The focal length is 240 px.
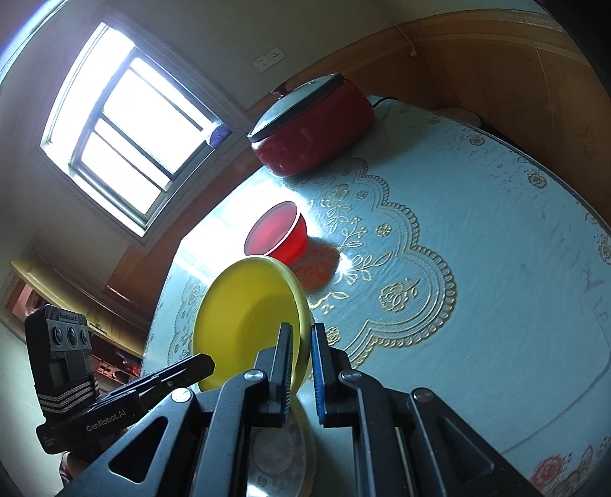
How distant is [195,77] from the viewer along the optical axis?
35.77 inches

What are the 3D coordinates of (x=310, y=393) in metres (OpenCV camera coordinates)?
(0.010, 0.133, 0.219)

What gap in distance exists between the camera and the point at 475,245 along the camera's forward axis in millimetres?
189

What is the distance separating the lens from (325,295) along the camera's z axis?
285 millimetres

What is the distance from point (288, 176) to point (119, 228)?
1801 millimetres

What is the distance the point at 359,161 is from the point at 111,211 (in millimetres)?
1984

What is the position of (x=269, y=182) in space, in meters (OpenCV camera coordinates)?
(-0.093, -0.244, 0.649)

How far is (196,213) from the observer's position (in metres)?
1.570

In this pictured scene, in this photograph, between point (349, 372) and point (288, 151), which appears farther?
point (288, 151)

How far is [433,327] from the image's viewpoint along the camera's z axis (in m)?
0.181

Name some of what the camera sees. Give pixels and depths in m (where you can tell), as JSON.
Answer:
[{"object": "floral cloth", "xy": [477, 268], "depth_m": 0.177}, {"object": "red bowl", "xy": [277, 233]}, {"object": "yellow bowl", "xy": [248, 317], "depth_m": 0.192}]

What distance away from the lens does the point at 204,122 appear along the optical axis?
4.009ft

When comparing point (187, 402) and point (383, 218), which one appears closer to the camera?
point (187, 402)

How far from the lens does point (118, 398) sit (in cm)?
9.3

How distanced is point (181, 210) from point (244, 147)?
0.671 metres

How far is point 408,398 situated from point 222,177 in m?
1.581

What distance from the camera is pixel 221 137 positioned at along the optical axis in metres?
1.214

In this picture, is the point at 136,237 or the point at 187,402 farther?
the point at 136,237
